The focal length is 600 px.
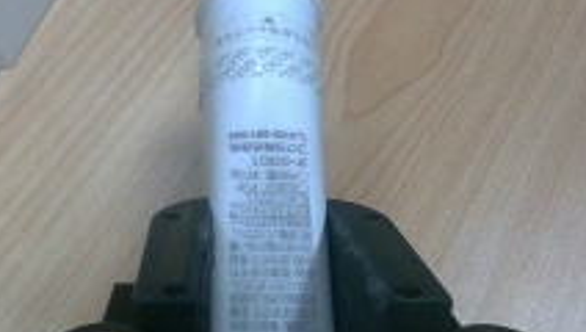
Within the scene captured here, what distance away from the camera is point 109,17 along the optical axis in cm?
17.9

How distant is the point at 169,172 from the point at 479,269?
0.078 meters

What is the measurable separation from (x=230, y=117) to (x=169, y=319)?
0.037 meters

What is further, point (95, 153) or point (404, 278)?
point (95, 153)

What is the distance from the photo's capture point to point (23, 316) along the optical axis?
12.7 centimetres

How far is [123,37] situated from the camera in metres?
0.175

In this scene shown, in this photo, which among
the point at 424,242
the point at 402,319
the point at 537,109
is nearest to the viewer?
the point at 402,319

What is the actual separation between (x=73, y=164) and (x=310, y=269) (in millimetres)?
85

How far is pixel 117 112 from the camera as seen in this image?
0.525 ft

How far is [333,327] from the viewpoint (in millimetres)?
90

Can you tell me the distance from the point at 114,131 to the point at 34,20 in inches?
1.93

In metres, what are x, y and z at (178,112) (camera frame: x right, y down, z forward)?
(-0.031, -0.014, 0.162)

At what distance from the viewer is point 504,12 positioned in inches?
7.54

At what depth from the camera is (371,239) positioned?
8.9 centimetres

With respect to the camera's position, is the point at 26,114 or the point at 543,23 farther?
the point at 543,23

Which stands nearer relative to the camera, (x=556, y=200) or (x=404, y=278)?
(x=404, y=278)

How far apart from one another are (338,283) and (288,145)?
23 mm

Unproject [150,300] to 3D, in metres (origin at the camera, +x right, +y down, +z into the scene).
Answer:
(-0.018, 0.017, 0.073)

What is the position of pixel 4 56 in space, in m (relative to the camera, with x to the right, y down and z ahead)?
(-0.083, -0.032, 0.167)

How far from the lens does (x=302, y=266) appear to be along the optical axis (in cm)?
9.1

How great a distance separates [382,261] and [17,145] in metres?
0.111

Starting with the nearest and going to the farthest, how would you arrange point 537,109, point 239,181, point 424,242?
point 239,181 < point 424,242 < point 537,109

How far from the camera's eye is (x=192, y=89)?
0.166 meters
